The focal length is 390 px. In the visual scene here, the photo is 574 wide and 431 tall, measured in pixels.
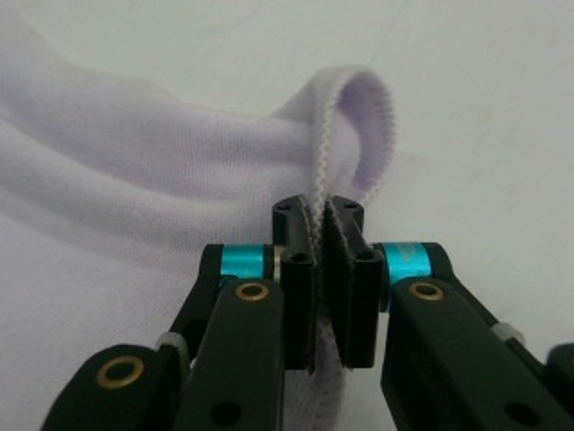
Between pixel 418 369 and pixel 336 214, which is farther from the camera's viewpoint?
pixel 336 214

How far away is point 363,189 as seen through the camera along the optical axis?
0.463ft

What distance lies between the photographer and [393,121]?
0.532 feet

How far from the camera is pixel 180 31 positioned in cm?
21.1

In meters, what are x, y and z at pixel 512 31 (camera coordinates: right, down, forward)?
(0.110, -0.090, 0.193)

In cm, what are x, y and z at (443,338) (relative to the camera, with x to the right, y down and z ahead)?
(2.4, 1.9, 6.0)

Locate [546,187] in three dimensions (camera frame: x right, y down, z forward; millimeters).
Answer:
(94, -10, 143)

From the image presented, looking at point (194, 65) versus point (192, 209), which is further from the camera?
point (194, 65)

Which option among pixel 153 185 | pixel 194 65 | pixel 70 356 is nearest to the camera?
pixel 70 356

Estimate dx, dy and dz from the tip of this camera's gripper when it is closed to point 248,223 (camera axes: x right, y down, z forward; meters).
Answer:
(-0.018, -0.004, 0.015)

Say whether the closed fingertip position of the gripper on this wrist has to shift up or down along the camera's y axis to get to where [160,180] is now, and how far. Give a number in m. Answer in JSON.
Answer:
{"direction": "up", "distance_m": 0.020}

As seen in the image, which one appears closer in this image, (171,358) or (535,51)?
(171,358)

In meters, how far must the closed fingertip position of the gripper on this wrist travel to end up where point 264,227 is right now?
0.018

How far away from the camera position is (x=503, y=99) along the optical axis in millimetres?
168

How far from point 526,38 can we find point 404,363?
7.48 inches

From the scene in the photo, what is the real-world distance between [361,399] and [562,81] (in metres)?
0.165

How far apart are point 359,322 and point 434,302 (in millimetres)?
18

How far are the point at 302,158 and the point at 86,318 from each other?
0.091 metres

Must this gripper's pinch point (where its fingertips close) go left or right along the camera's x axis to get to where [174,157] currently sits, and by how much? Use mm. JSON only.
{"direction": "left", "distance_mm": 48}

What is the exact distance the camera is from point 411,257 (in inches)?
3.21

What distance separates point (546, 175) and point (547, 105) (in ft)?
0.128

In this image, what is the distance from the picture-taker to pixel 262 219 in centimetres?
12.8

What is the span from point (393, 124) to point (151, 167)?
0.099 m

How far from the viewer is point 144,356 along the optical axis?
0.058 meters

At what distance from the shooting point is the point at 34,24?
0.225 meters

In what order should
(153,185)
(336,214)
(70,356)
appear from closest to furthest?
(336,214) → (70,356) → (153,185)

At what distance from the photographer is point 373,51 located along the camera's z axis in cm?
19.1
